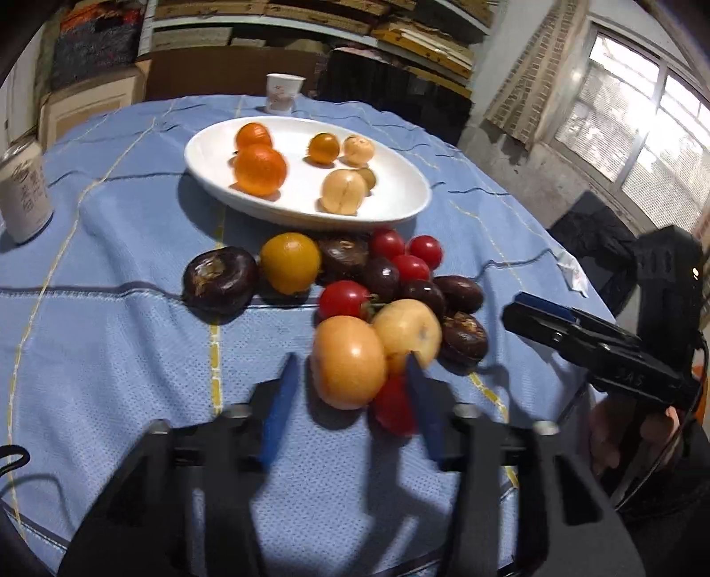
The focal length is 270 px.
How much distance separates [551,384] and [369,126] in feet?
1.91

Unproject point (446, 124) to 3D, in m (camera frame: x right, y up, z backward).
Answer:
(0.602, 1.062, -1.414)

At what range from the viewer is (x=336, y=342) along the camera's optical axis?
113 millimetres

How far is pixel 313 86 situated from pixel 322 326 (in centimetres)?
141.8

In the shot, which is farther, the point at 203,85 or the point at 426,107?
the point at 426,107

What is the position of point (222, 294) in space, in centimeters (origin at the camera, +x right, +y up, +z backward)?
(-6.9, -0.1, -13.5)

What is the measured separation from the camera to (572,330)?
116mm

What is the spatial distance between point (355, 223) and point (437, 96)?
161.4cm

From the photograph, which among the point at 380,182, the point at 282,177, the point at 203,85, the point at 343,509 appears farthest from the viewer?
the point at 203,85

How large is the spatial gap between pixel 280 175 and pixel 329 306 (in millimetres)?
123

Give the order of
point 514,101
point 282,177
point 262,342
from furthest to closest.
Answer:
point 514,101, point 282,177, point 262,342

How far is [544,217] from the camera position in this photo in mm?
1197

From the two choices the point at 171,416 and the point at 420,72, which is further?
the point at 420,72

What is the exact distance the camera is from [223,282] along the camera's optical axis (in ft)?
0.45

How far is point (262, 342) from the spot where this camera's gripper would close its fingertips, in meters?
0.05

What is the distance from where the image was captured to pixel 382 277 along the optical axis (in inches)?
6.46

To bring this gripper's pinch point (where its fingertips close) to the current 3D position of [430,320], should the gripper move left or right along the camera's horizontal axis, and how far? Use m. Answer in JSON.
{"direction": "right", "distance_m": 0.044}

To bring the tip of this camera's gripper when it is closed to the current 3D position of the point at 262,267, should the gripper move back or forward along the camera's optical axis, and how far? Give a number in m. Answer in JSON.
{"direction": "forward", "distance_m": 0.021}

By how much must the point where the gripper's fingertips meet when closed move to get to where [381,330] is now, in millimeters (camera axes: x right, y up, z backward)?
(15, 16, -2)

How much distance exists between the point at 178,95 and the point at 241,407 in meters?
1.40

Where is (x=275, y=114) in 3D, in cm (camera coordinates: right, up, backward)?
(-14.7, 34.8, -43.7)

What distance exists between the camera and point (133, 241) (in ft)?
0.49

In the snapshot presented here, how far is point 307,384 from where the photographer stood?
0.437ft

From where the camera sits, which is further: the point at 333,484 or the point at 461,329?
the point at 461,329

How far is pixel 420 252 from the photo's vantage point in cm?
21.0

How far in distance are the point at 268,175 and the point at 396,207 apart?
0.428 ft

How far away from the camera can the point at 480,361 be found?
0.16 m
